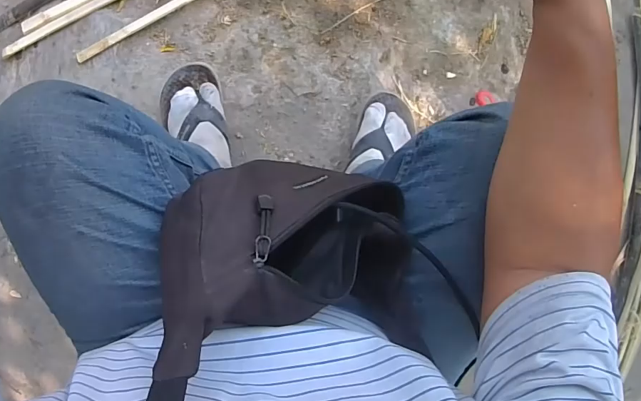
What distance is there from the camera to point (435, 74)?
76.3 cm

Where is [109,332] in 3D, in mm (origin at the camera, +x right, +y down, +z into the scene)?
(-188, 127, 359)

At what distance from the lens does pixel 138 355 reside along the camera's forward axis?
27.7cm

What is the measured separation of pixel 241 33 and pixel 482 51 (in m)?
0.450

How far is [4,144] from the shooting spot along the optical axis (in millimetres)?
285

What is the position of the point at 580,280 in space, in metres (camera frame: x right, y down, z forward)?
(0.194, 0.061, 0.276)

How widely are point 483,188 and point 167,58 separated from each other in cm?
57.1

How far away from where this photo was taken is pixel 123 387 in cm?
23.9

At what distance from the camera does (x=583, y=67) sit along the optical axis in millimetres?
253

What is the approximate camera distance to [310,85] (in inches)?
28.44

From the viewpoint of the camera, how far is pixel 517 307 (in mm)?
289

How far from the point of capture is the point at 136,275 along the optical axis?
355 mm

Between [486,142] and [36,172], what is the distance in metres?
0.375

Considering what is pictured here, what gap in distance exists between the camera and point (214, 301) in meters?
0.262

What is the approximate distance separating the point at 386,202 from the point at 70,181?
263 mm

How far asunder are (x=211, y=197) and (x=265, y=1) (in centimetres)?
51.3

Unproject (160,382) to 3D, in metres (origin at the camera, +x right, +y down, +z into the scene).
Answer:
(-0.083, 0.104, 0.218)
